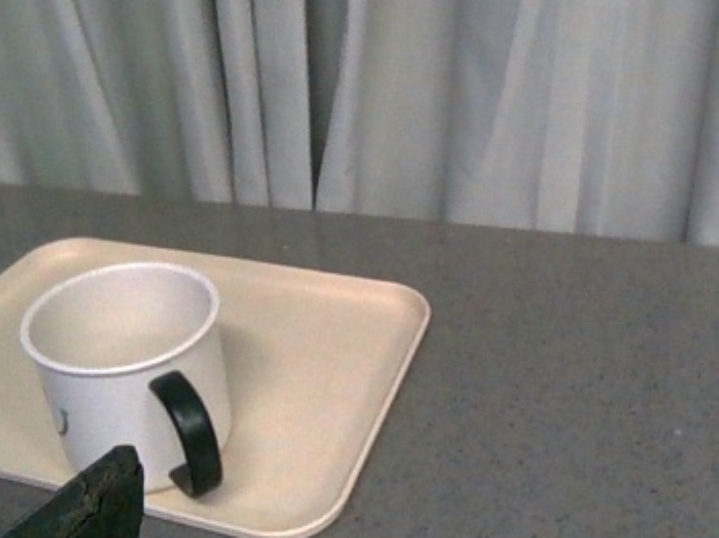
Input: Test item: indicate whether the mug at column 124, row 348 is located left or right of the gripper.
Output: Left, no doubt.
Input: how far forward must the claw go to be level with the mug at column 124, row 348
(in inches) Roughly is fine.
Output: About 12 inches.
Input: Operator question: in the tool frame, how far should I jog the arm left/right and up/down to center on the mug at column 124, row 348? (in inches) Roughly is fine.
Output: You'd move 7 inches left and 7 inches down.
